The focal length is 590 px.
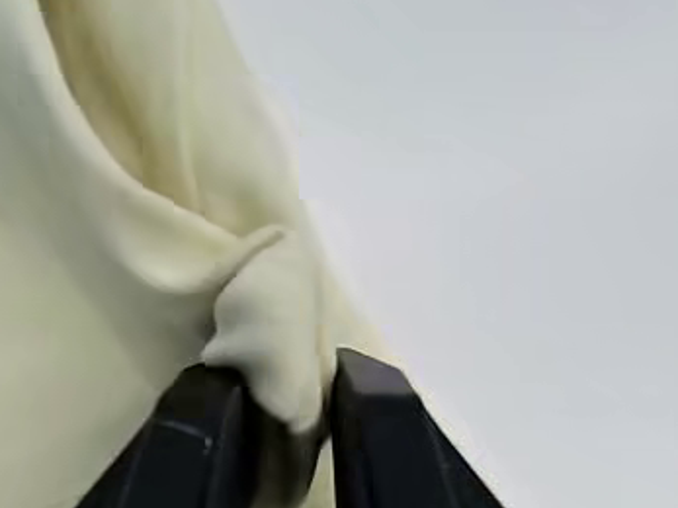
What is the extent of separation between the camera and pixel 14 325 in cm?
10.6

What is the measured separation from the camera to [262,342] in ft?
0.272

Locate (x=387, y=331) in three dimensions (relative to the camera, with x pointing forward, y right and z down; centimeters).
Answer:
(11.1, 0.9, 1.5)

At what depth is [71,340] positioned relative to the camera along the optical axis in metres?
0.104

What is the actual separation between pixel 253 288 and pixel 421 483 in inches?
1.65

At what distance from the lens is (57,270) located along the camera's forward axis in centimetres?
11.1

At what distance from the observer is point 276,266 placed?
0.322 ft

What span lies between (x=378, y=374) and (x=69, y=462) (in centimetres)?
5.7

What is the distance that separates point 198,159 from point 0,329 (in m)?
0.049

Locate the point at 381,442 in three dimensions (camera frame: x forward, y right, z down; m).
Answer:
(0.067, 0.005, 0.022)

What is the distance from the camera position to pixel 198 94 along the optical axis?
0.127 meters

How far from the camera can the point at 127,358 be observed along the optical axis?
10.3 cm

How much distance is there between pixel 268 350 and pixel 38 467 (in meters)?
0.047

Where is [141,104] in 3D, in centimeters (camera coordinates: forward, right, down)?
(12.5, -4.1, -3.1)

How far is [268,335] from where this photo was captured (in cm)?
8.4

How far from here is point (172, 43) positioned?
0.132 meters

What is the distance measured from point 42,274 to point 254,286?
0.154 ft
